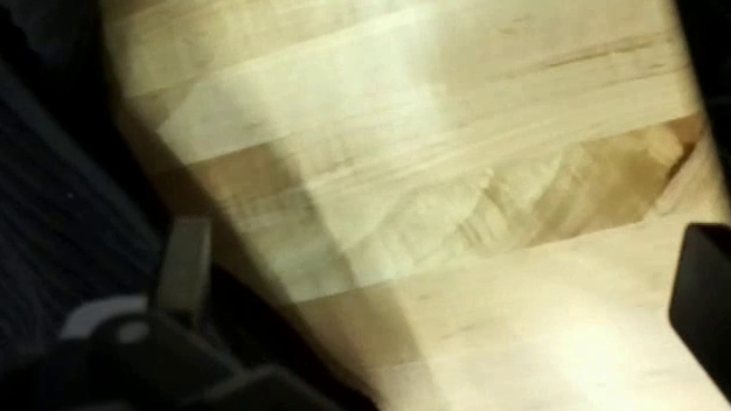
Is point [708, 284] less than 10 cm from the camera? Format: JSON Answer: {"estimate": false}
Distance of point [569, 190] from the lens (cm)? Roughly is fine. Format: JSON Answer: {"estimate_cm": 26}
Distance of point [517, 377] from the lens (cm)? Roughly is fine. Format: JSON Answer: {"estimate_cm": 27}
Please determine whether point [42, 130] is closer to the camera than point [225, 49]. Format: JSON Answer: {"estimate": true}
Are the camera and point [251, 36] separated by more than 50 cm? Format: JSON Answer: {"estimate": false}
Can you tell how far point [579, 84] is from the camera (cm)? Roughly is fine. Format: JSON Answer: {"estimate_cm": 25}
